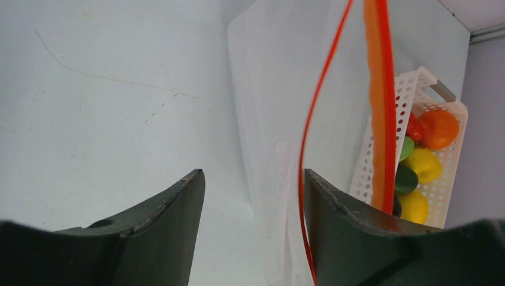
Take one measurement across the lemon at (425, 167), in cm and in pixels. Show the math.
Real size ≈ 7.0 cm
Endpoints: (411, 153), (436, 178)
Size in pixels = √((436 - 411)² + (178 - 153)²) = 35 px
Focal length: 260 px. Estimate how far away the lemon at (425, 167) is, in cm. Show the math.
Distance from the camera = focal length × real size / size in pixels = 260 × 7.0 / 35 = 52.0 cm
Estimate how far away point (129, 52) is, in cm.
28.1
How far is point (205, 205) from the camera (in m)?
0.337
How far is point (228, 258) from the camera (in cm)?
36.0
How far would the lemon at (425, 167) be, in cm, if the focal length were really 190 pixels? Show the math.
Distance from the camera = focal length × real size / size in pixels = 190 × 7.0 / 35 = 38.0 cm
